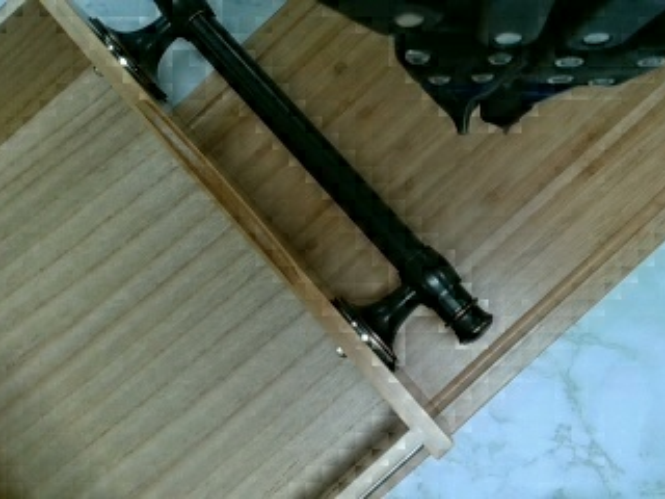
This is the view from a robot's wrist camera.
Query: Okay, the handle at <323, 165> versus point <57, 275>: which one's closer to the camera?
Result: handle at <323, 165>
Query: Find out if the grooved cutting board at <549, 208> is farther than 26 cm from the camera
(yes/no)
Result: yes
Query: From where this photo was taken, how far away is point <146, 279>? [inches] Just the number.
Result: 18
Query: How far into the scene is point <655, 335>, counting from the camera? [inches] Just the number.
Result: 16
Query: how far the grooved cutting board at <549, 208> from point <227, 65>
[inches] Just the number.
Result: 9
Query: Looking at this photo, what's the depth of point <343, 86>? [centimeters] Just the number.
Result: 45
